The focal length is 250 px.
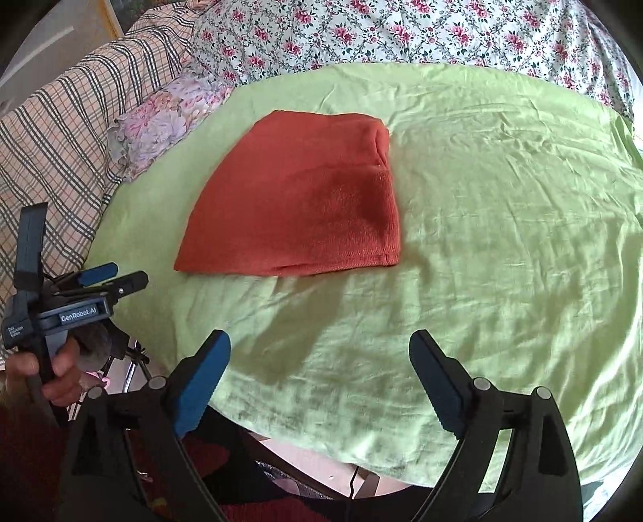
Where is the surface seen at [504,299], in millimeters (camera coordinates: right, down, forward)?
(127, 22, 135)

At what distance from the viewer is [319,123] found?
1.020ft

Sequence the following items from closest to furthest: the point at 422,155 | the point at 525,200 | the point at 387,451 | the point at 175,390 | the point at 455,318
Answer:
the point at 175,390 < the point at 387,451 < the point at 455,318 < the point at 525,200 < the point at 422,155

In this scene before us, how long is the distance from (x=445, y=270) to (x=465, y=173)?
0.137 m

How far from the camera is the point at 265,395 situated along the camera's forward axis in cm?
16.2

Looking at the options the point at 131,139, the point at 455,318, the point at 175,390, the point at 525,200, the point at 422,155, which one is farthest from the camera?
the point at 131,139

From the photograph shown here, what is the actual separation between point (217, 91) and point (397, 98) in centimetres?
60.9

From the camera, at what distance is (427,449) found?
4.07 inches

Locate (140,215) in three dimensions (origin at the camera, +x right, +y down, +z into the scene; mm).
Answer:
(-326, -94, 357)

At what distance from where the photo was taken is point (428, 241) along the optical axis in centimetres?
18.7

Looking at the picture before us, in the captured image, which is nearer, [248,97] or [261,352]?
[261,352]

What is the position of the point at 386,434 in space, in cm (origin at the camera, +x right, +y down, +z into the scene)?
(3.8, 9.7, 11.6)

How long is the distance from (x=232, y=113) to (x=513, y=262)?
694 mm

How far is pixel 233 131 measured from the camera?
0.481m

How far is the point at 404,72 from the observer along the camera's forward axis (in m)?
0.406

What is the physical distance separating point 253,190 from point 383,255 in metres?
0.149

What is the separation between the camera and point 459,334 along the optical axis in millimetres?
135

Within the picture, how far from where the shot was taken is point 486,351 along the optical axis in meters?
0.121

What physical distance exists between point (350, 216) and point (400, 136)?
0.219 metres

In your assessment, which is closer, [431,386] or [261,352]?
[431,386]

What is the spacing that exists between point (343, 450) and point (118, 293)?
0.213 meters

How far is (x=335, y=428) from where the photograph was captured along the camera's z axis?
0.426ft

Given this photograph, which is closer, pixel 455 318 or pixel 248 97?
pixel 455 318
